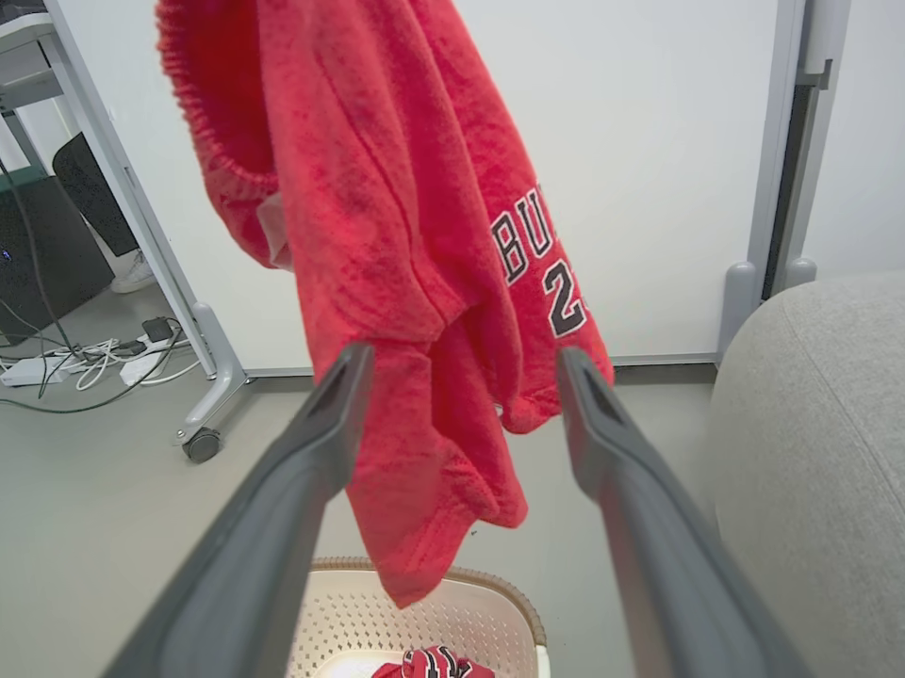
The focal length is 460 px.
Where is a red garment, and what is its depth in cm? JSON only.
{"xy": [385, 149], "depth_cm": 12.0}
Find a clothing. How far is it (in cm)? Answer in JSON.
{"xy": [75, 166], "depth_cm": 156.7}
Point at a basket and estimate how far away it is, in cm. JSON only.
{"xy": [473, 618], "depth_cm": 44.9}
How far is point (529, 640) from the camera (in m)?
0.38
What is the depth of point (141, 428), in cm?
99.1
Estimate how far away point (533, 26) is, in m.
0.56
